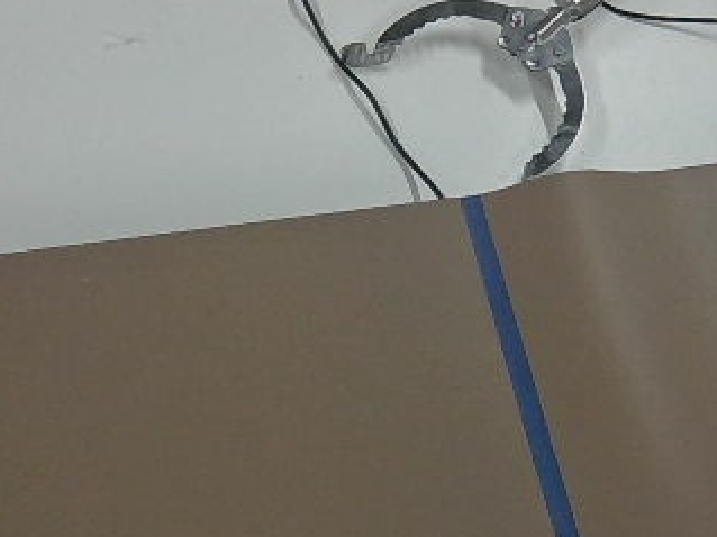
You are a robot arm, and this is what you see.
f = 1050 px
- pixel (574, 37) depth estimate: 69 cm
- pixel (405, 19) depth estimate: 66 cm
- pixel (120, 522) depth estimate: 42 cm
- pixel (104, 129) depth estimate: 63 cm
